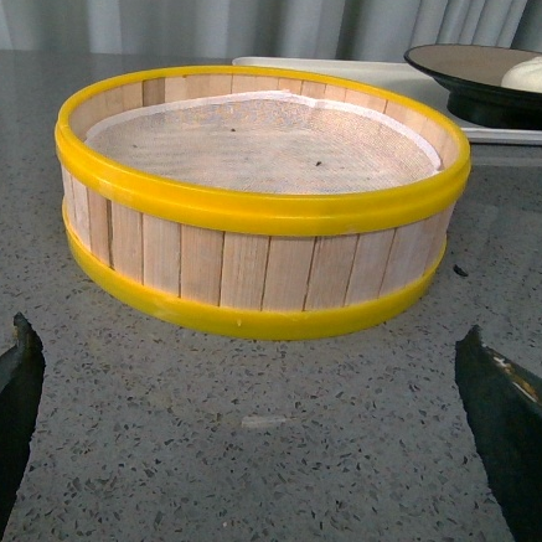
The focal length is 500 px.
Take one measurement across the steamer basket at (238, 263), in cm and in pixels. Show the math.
True span: about 17.6 cm
Opposite edges: (65, 189), (449, 216)
Span in pixels = sqrt((449 - 65)^2 + (216 - 189)^2) = 385 px
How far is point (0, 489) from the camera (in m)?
0.082
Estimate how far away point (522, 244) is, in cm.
29.4
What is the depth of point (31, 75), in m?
0.590
